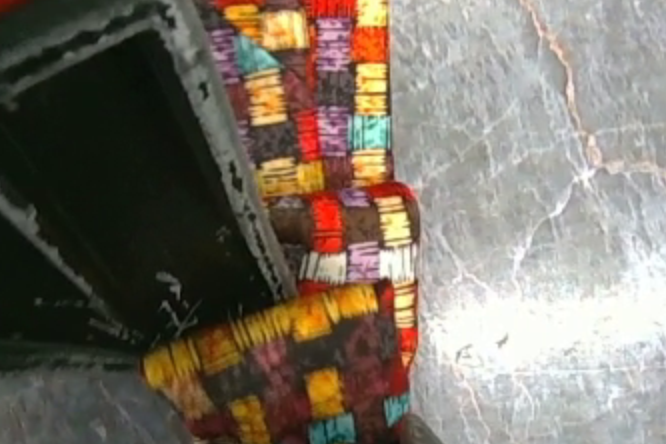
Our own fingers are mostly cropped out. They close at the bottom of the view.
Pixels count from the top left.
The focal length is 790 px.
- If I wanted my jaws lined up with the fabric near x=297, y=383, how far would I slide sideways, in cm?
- 0.4 centimeters to the left
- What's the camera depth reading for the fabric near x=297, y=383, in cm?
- 11.6 centimeters
